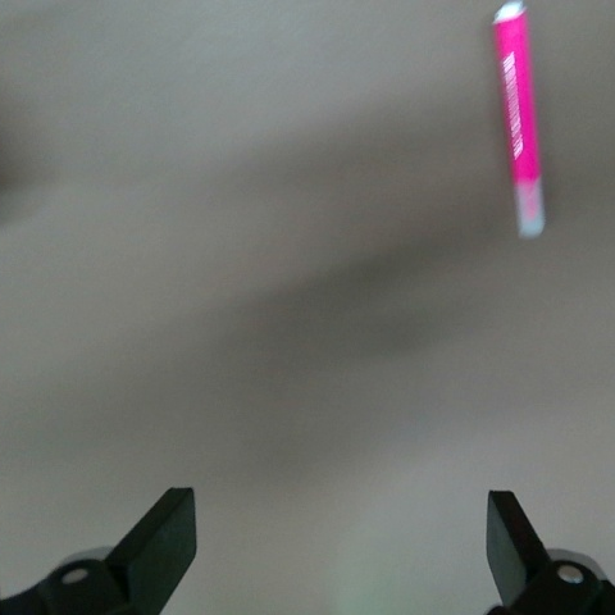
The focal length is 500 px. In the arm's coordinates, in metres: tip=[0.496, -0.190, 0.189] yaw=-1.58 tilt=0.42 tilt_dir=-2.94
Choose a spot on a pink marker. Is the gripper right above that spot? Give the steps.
Pink marker: pixel (511, 28)
Going straight down, the gripper lands at: (330, 271)
Error right in the image: about 0.108 m
Error up in the image: about 0.139 m
Image right, in the arm's axes = (cos(yaw), sin(yaw)) = (cos(-1.58), sin(-1.58)) = (-0.009, -1.000)
Image up, in the arm's axes = (-sin(yaw), cos(yaw)) = (1.000, -0.009)
Move = error right * image right + error up * image up = 0.108 * (-0.009, -1.000) + 0.139 * (1.000, -0.009) = (0.138, -0.109) m
Goal = tip + move = (0.496, -0.190) + (0.138, -0.109) = (0.634, -0.299) m
Distance to move = sqrt(0.138^2 + (-0.109)^2) = 0.176 m
Lined up (within 0.02 m)? 0.176 >= 0.02, so no
